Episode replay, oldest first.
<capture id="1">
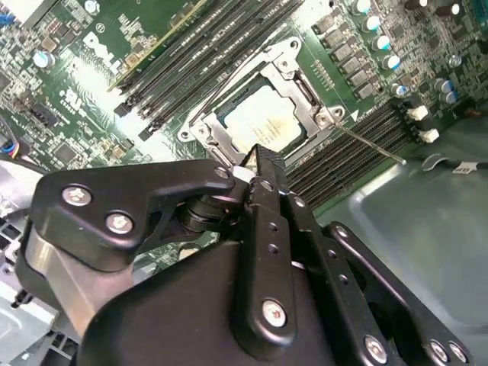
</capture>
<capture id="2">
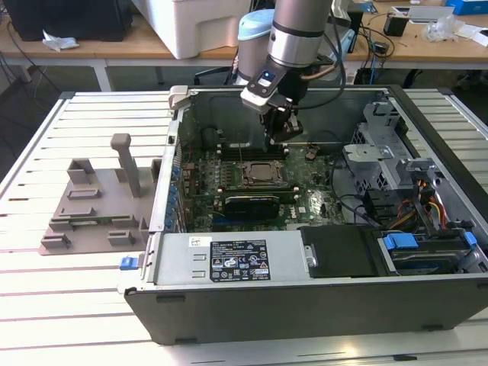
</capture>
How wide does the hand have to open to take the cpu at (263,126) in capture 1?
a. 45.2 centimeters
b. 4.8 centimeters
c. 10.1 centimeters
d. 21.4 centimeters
b.
